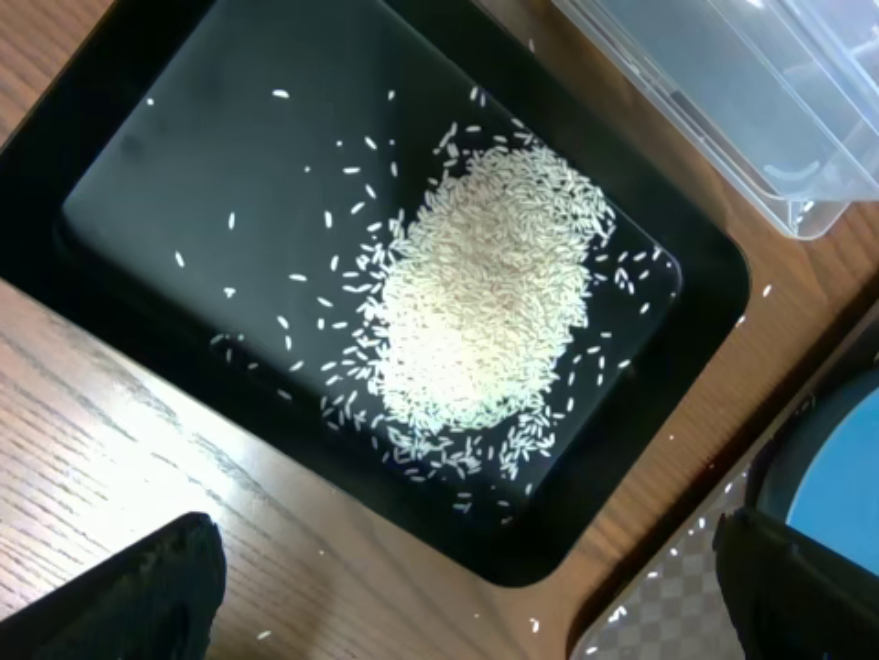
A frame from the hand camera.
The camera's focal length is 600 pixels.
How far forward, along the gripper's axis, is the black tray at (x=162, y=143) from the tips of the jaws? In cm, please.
18.3 centimeters
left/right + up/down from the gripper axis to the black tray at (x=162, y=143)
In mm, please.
126 millimeters to the left and 34 millimeters up
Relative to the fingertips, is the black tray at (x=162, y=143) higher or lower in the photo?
higher
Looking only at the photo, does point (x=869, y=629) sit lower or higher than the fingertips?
lower
